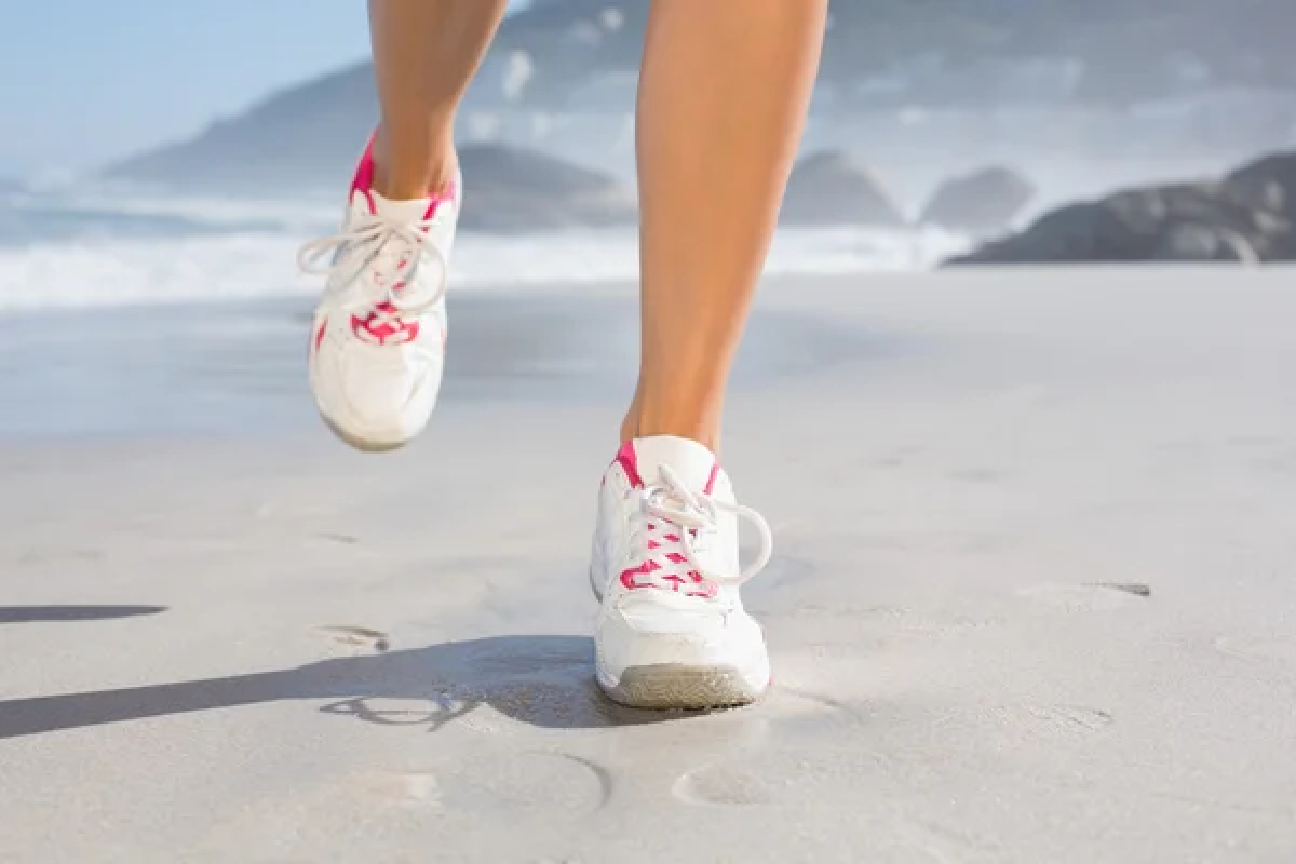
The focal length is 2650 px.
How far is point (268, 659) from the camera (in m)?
1.542
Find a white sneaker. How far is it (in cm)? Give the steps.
Pixel: (381, 314)
Edges: (368, 448), (372, 141)
Size in the image = √((372 − 368)² + (448 − 141)²) = 307 px
True size ≈ 21.0 cm
Depth = focal length × true size ÷ size in the image = 2650 × 21.0 ÷ 307 = 181.3 cm
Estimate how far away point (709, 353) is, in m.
1.517
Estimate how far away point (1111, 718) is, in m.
1.423
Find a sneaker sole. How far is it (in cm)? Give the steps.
Pixel: (683, 687)
Edges: (599, 685), (765, 687)
Size in the image = √((765 − 599)² + (687 − 685)²) = 166 px
True size ≈ 9.1 cm
Depth = focal length × true size ÷ size in the image = 2650 × 9.1 ÷ 166 = 145.3 cm
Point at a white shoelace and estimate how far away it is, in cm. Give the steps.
Pixel: (381, 264)
Edges: (299, 251), (443, 279)
Size in the image = √((443 − 299)² + (279 − 251)²) = 147 px
True size ≈ 10.1 cm
Depth = focal length × true size ÷ size in the image = 2650 × 10.1 ÷ 147 = 182.1 cm
